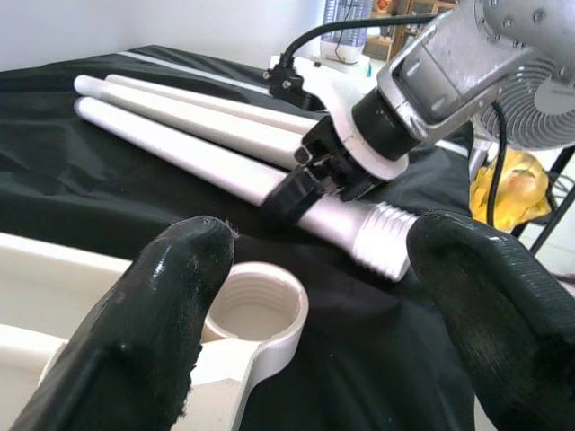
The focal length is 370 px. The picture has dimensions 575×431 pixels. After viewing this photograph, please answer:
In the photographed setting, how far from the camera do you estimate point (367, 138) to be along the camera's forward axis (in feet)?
0.721

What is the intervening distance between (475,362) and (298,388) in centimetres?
13.3

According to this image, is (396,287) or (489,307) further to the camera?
(396,287)

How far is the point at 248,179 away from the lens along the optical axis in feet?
0.916

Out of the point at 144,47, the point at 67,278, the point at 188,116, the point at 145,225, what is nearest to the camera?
the point at 67,278

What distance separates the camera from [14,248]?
20.0 centimetres

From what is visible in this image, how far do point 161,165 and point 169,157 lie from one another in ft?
0.061

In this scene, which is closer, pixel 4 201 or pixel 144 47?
pixel 4 201

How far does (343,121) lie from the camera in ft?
0.722

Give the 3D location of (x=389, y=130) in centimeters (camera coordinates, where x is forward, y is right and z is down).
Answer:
(21.3, 5.8, -5.0)

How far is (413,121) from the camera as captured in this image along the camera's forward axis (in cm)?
20.5

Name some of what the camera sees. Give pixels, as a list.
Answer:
- yellow bag (508, 188)

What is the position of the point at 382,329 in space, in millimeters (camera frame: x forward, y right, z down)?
(221, 56, 70)

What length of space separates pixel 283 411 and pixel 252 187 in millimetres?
157

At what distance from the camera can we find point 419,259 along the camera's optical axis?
0.310ft

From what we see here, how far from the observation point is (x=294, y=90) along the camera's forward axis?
0.228m

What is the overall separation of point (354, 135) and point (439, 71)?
0.187ft

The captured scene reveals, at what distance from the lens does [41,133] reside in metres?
0.357
